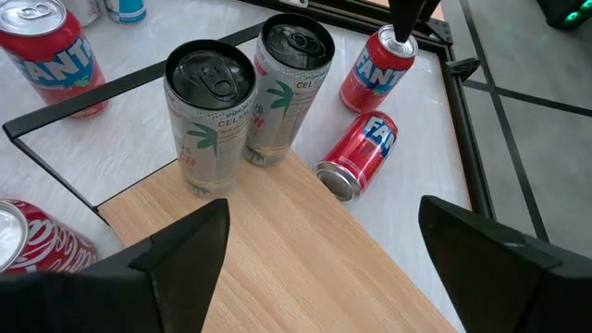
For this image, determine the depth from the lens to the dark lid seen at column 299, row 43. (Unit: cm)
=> 22 cm
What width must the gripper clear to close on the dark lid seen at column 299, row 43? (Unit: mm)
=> 54 mm
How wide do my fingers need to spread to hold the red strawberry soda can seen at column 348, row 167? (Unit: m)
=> 0.06 m
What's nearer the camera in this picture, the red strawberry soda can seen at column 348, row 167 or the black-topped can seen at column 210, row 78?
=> the black-topped can
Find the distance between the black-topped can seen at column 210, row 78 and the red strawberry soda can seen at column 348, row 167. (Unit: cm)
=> 20 cm
